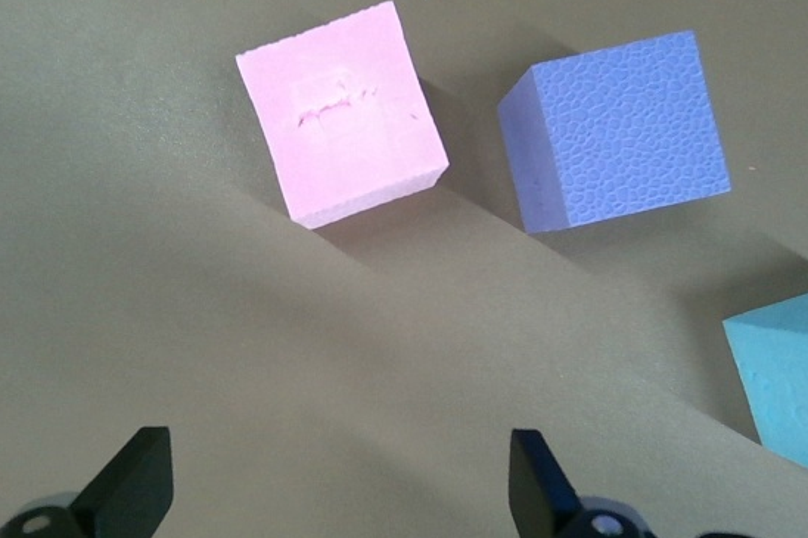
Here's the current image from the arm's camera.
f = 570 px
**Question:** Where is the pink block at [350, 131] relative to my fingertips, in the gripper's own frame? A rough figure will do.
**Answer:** Shift 1 millimetre right, 98 millimetres up and 45 millimetres forward.

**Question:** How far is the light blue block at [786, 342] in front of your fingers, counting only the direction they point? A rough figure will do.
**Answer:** About 63 millimetres.

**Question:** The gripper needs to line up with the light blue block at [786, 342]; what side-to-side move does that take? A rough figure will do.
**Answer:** Should be 173 millimetres right.

